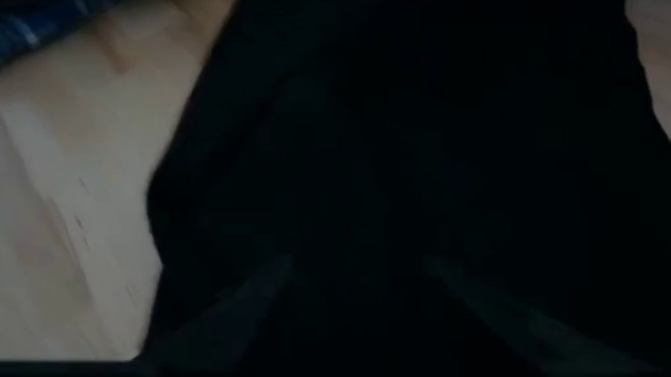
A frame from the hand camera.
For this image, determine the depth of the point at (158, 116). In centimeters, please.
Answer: approximately 24.3 centimeters
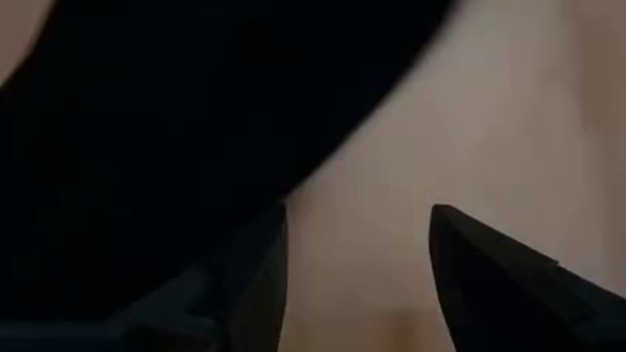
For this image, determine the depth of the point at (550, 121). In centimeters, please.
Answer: approximately 18.4 centimeters
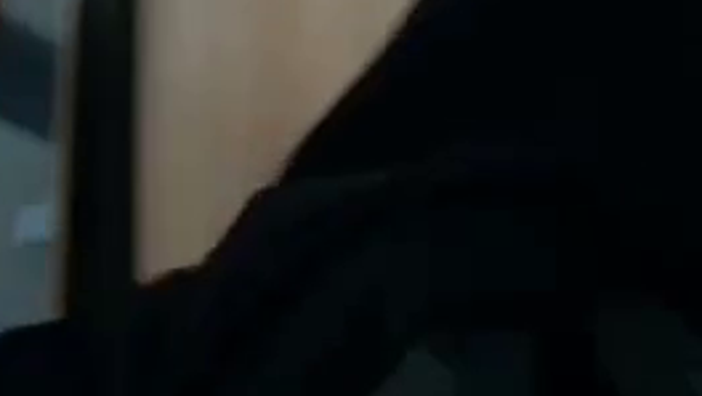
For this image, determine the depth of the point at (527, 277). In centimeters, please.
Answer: approximately 9.5 centimeters
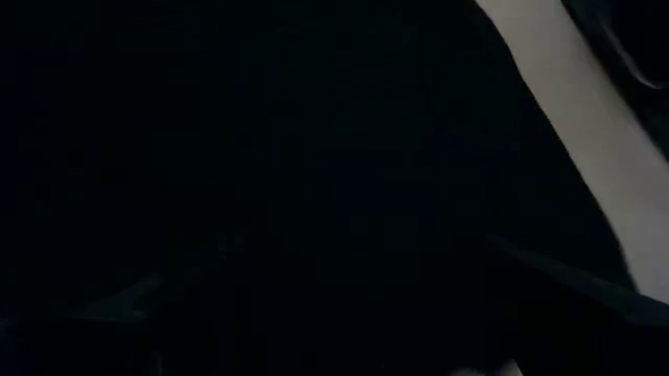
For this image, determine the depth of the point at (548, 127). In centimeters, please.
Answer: approximately 14.6 centimeters
